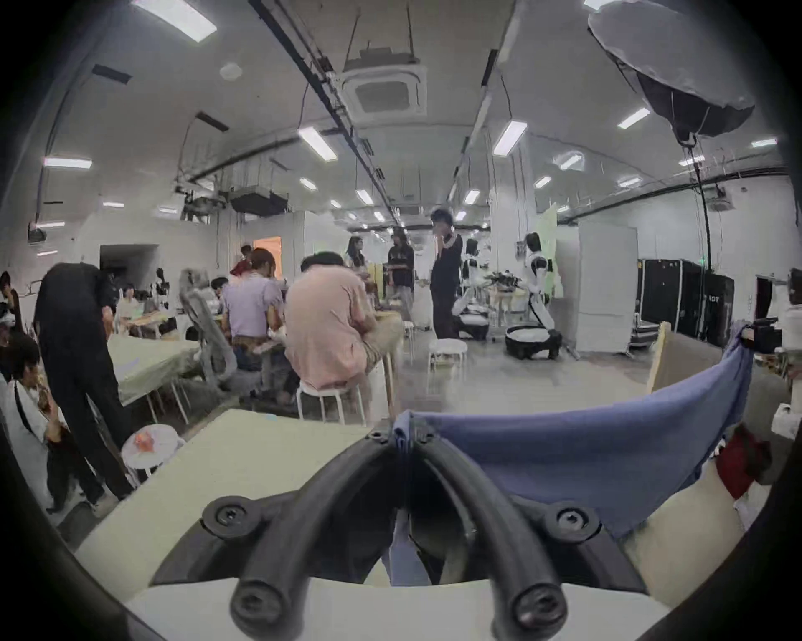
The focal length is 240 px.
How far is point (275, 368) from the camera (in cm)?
131.3
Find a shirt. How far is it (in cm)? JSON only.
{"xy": [327, 352], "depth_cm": 104.1}
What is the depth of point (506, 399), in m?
1.845
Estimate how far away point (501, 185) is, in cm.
481.9
